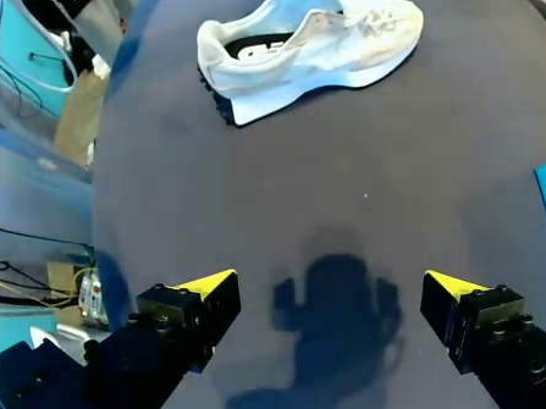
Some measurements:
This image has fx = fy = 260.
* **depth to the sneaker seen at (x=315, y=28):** 0.193 meters
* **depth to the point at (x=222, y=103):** 0.316 meters
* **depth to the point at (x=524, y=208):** 0.202 meters
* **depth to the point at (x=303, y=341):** 0.246 meters
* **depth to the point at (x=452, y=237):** 0.225 meters
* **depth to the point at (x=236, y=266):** 0.276 meters
